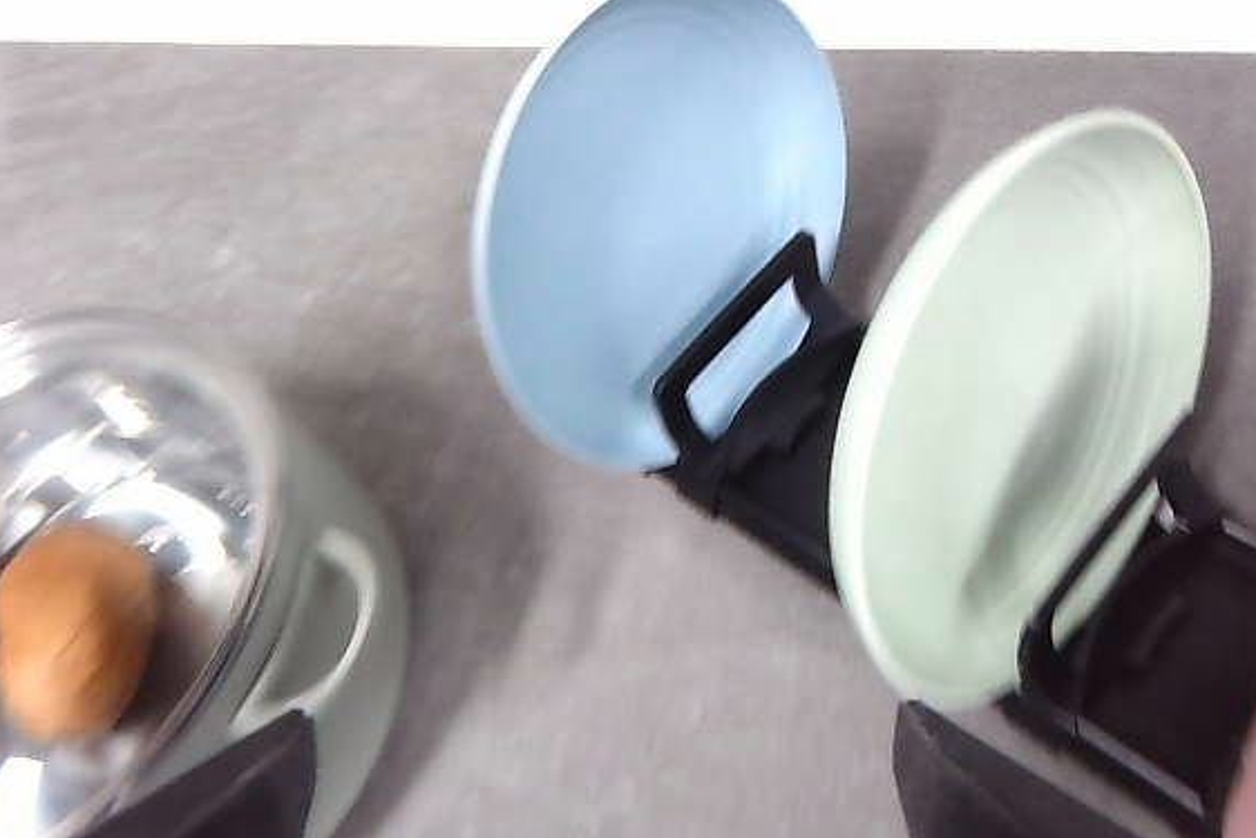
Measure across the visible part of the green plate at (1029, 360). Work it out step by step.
True size ≈ 18.7 cm
Opposite edges: (860, 630), (1170, 138)
Size in the image = √((1170 - 860)² + (630 - 138)²) = 582 px
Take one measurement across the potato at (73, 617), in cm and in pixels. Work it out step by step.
True size ≈ 8.7 cm
Opposite edges: (73, 526), (73, 736)
Size in the image = 736 - 526 = 210 px
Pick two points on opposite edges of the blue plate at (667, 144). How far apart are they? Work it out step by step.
True size ≈ 18.9 cm
Opposite edges: (504, 382), (799, 23)
Size in the image = √((799 - 504)² + (382 - 23)²) = 465 px
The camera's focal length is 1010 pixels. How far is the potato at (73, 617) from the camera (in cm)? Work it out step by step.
Distance = focal length × true size / size in the image = 1010 × 8.7 / 210 = 41.8 cm
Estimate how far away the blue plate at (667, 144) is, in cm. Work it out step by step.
Distance = focal length × true size / size in the image = 1010 × 18.9 / 465 = 41.1 cm
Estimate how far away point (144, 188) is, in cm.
70.5
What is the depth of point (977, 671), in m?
0.374
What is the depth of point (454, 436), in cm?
53.4
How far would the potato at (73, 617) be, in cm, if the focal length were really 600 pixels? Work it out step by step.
Distance = focal length × true size / size in the image = 600 × 8.7 / 210 = 24.9 cm
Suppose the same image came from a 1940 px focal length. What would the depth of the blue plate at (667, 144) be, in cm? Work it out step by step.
Distance = focal length × true size / size in the image = 1940 × 18.9 / 465 = 78.9 cm
